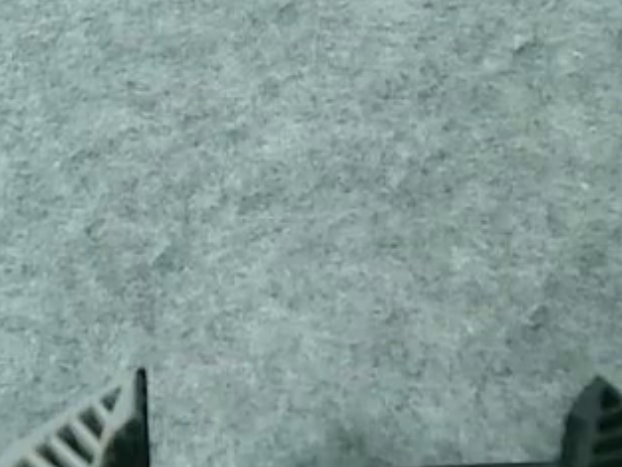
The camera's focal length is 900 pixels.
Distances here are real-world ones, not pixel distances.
Prompt: Estimate the distance that separates the point at (183, 299) and the point at (185, 336).
Response: 1.1cm

Prompt: what depth is the point at (410, 78) at
Response: 25.0cm

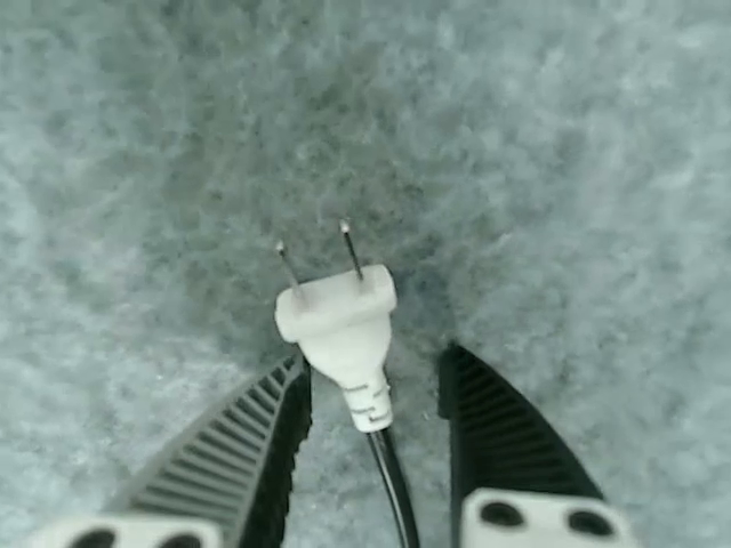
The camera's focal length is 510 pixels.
Prompt: Estimate the distance that separates the point at (631, 214) and the point at (617, 328).
Response: 2.8cm

Prompt: what depth is the point at (53, 118) at
Response: 9.6cm

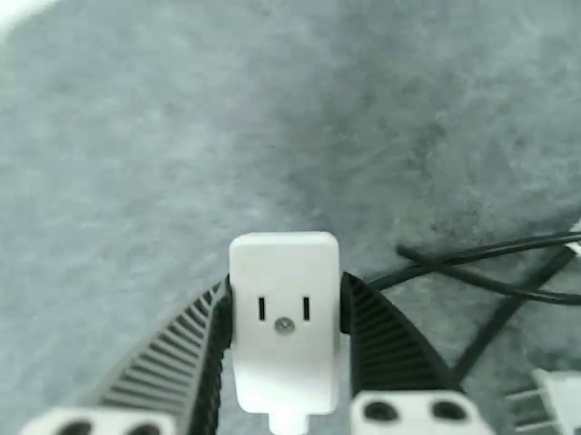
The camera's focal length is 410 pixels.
Prompt: Estimate the distance that separates the point at (313, 271) and the point at (54, 88).
Response: 19.8cm

Prompt: what depth is the point at (304, 125) at
Response: 19.6cm

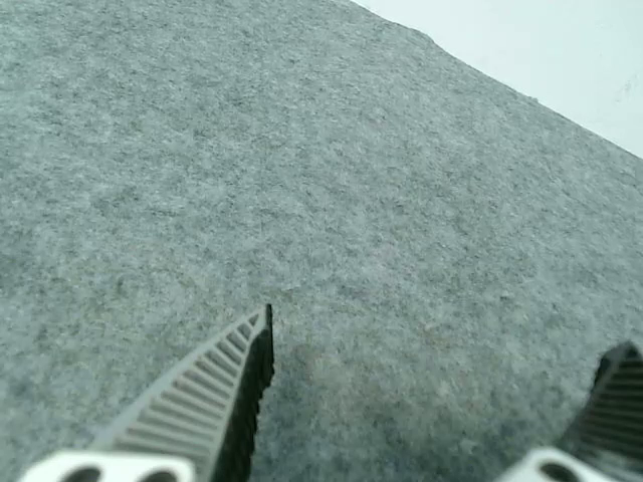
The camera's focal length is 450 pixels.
Prompt: Estimate the distance that separates the point at (57, 164) and the point at (340, 154).
Response: 13.7cm

Prompt: what depth is the point at (57, 164) at
Response: 19.1cm

